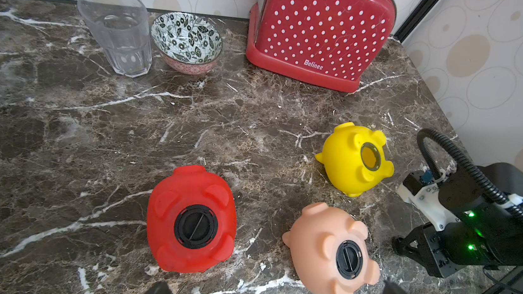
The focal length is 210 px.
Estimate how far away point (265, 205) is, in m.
0.36
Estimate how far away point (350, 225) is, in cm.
27.5
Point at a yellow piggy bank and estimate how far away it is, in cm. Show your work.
Position in the image: (352, 156)
Opposite edges: (327, 173), (385, 137)
Apparent size = √((385 − 327)² + (173 − 137)²) = 68 px
Actual size ≈ 11.3 cm
Distance = focal length × actual size / apparent size = 210 × 11.3 / 68 = 34.9 cm
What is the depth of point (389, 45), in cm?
69.8
